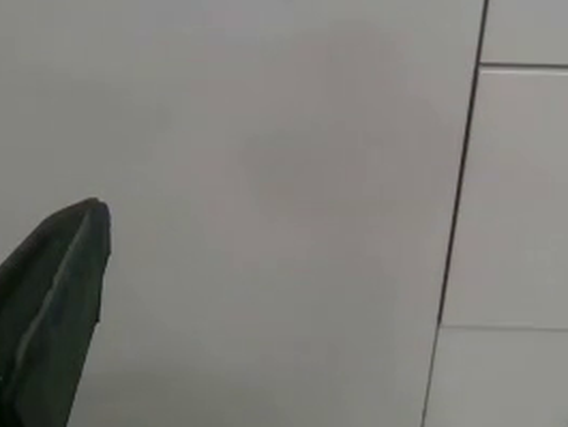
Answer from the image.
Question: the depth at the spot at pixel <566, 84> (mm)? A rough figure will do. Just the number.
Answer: 433

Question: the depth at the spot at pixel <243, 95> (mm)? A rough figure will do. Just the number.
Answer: 460

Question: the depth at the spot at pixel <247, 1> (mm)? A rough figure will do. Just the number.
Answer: 415

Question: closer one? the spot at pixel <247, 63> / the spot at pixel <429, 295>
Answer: spot at pixel <247, 63>

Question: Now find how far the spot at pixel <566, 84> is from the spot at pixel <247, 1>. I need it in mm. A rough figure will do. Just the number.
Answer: 205

